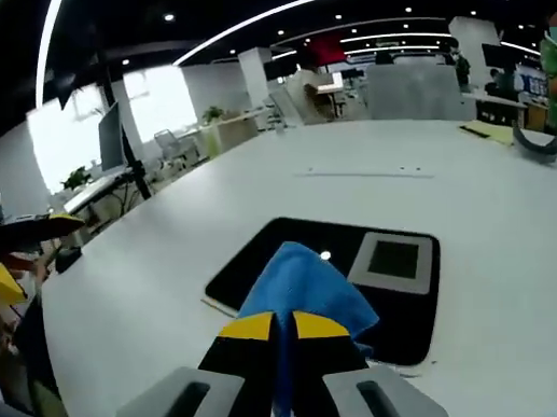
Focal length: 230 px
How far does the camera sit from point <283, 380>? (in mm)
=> 82 mm
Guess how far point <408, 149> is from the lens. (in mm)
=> 483 mm
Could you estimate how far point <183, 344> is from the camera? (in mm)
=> 177 mm
